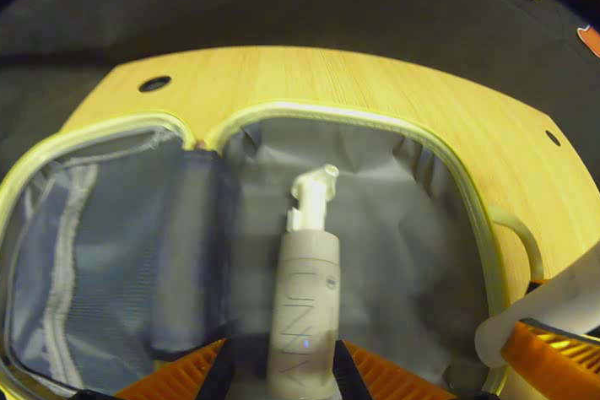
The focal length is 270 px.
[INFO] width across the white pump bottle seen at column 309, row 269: 41 mm
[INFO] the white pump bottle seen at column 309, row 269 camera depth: 166 mm
